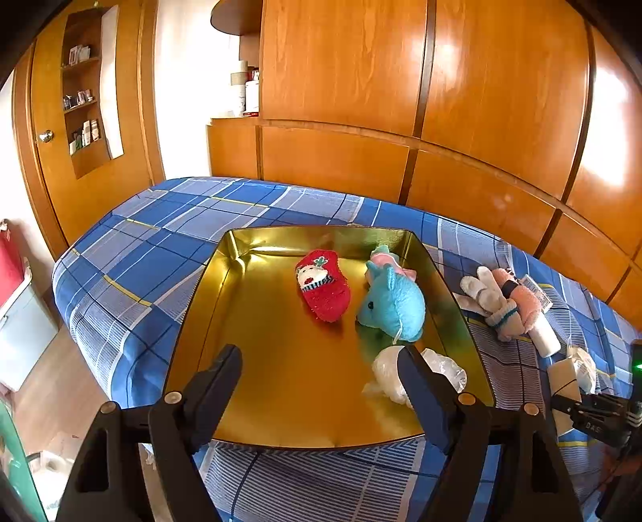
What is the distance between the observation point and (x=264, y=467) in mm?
155

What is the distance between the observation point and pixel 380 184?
517mm

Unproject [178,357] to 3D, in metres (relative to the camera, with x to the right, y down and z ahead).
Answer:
(-0.121, 0.067, 0.182)

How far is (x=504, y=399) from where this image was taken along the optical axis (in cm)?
19.5

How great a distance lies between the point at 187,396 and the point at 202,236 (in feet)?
1.267

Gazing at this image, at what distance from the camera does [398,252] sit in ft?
1.178

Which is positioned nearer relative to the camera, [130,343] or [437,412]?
[437,412]

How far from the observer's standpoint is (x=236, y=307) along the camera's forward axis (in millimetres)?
285

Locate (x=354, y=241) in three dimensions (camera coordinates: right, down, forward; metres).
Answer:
(0.051, -0.056, 0.351)

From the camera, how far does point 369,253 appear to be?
0.362m

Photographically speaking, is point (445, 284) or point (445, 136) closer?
point (445, 284)

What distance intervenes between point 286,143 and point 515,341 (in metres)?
0.612

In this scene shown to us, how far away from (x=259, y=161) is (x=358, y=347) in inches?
21.87

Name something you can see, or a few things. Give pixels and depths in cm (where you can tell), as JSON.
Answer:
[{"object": "blue plush toy", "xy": [391, 301], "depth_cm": 22.3}, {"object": "gold tin tray", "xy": [280, 385], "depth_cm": 21.7}, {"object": "crumpled clear plastic bag", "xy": [387, 371]}, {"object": "floor", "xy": [52, 394]}]

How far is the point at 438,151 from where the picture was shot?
1.362ft

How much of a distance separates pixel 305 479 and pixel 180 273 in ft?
1.013

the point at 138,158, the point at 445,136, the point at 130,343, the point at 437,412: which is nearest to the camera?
the point at 437,412

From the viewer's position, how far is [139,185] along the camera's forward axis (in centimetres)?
128.1
